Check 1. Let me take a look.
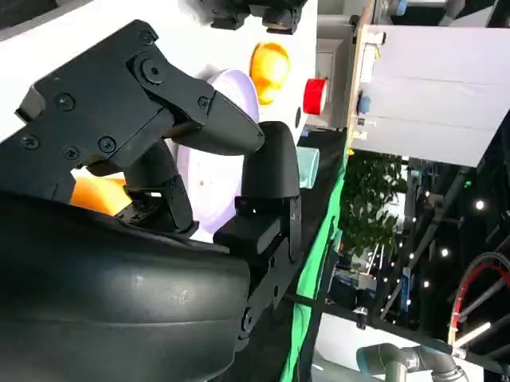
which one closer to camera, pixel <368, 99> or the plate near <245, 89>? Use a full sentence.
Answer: Between the plate near <245, 89> and pixel <368, 99>, the nearer to the camera turns out to be the plate near <245, 89>.
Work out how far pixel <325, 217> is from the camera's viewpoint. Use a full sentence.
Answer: The estimated depth of pixel <325, 217> from the camera is 109 cm.
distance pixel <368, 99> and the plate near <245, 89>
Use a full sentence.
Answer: As the crow flies, pixel <368, 99> to the plate near <245, 89> is 233 cm.
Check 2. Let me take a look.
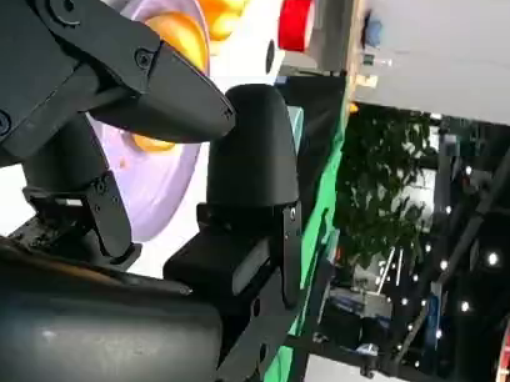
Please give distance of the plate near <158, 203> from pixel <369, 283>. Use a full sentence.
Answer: As the crow flies, the plate near <158, 203> to pixel <369, 283> is 452 cm.
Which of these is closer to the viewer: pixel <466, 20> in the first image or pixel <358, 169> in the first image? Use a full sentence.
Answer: Of pixel <358, 169> in the first image and pixel <466, 20> in the first image, the one nearer the lens is pixel <466, 20> in the first image.
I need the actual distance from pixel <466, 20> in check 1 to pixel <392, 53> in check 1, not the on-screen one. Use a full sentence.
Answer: The estimated distance from pixel <392, 53> in check 1 to pixel <466, 20> in check 1 is 77 cm.
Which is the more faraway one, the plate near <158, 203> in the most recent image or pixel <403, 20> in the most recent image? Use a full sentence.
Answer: Comparing the plate near <158, 203> in the most recent image with pixel <403, 20> in the most recent image, the object at greater depth is pixel <403, 20> in the most recent image.
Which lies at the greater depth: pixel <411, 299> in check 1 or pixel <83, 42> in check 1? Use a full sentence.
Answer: Of pixel <411, 299> in check 1 and pixel <83, 42> in check 1, the one farther from the camera is pixel <411, 299> in check 1.
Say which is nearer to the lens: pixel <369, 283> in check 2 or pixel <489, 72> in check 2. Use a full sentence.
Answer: Comparing pixel <369, 283> in check 2 with pixel <489, 72> in check 2, the nearer to the camera is pixel <489, 72> in check 2.
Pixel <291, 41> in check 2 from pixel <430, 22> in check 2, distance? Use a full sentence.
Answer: The estimated distance from pixel <430, 22> in check 2 to pixel <291, 41> in check 2 is 189 cm.
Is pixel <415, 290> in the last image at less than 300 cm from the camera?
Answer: No
